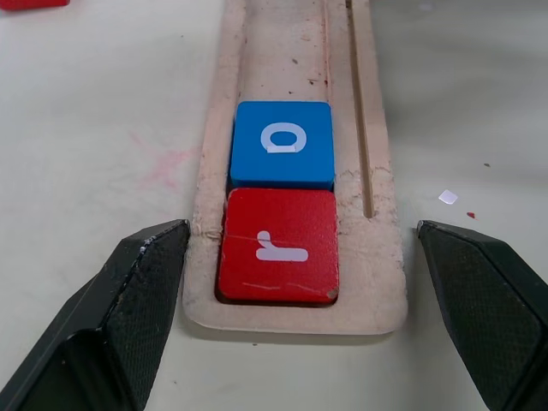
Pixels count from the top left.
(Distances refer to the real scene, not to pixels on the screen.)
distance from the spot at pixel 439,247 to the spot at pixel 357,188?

0.028 m.

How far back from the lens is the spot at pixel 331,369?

0.082 m.

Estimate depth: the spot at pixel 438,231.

0.087 m.

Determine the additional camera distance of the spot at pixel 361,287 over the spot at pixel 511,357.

0.023 m.

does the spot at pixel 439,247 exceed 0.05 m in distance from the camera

Yes.

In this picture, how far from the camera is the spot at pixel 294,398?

0.079 m.

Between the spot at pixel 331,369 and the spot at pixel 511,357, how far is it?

0.038 m.

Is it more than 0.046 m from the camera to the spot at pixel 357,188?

Yes.

